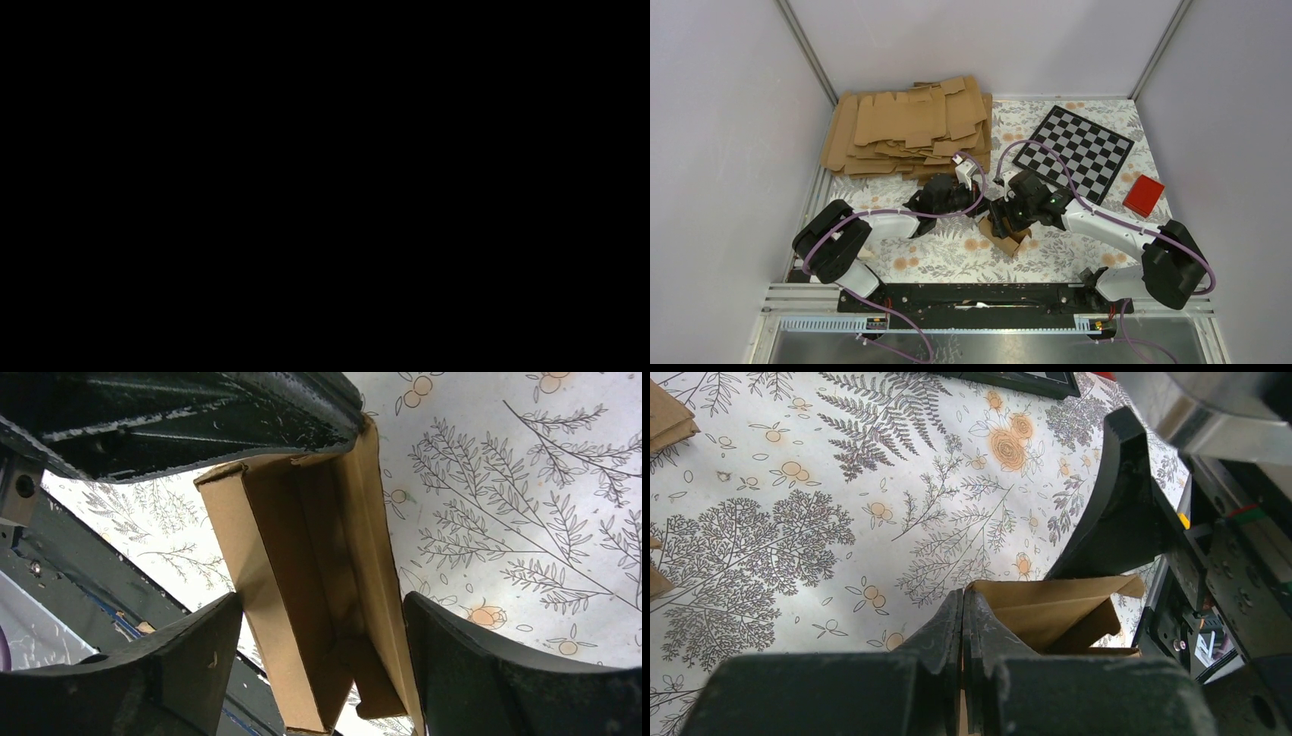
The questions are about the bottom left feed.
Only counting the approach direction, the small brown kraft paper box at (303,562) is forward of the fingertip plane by 2.2 centimeters.
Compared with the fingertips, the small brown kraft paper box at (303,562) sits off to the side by 1.0 centimeters left.
